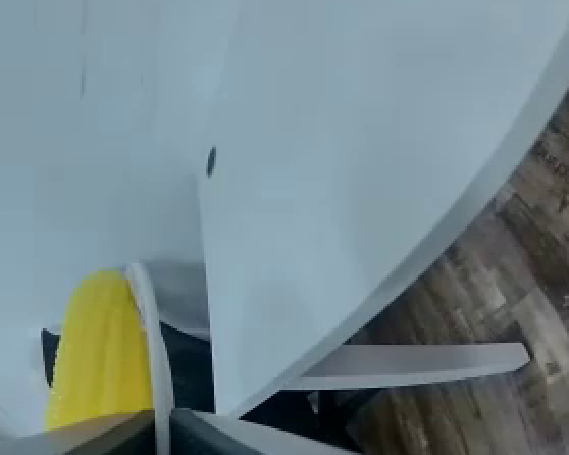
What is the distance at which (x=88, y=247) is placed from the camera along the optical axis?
2.915 feet

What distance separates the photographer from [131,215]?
0.850 metres

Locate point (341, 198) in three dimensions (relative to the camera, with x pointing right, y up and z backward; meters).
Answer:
(0.044, 0.022, -0.250)

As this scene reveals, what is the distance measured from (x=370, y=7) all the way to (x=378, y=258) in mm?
195

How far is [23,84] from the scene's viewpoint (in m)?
0.512

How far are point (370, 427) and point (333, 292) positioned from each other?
3.851ft

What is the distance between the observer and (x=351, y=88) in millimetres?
254

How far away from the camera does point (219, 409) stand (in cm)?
39.0

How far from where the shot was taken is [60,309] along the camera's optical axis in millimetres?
1072

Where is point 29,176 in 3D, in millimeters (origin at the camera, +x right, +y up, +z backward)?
(-682, 165, -657)

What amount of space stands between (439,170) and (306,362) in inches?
7.14

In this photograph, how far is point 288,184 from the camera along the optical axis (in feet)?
1.098

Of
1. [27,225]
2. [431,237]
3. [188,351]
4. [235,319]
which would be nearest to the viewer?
[431,237]

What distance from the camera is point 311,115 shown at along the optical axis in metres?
0.310

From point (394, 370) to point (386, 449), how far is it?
0.816 m

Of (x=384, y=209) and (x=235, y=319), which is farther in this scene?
(x=235, y=319)

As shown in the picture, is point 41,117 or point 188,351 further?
point 188,351

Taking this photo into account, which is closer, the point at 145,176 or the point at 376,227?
the point at 376,227

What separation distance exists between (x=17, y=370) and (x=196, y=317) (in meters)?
1.478

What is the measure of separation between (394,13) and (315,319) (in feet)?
0.766

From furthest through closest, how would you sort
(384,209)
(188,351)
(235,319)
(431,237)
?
(188,351), (235,319), (384,209), (431,237)

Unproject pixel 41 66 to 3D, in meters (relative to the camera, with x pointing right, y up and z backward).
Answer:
(-0.497, 0.384, -0.508)

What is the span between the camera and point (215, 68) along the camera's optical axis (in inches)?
25.74
